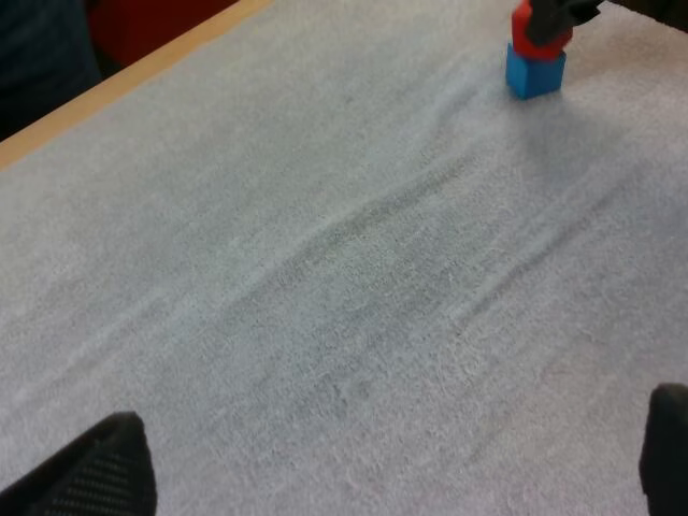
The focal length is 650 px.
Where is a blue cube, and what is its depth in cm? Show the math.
Position in the image: (531, 77)
Endpoints: (506, 69), (561, 78)
Size in the image = √((561 − 506)² + (78 − 69)²) = 56 px
True size ≈ 4.8 cm
Distance from the camera = focal length × true size / size in the image = 650 × 4.8 / 56 = 55.7 cm
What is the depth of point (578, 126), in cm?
55.3
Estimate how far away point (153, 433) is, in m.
0.449
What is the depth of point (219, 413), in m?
0.450
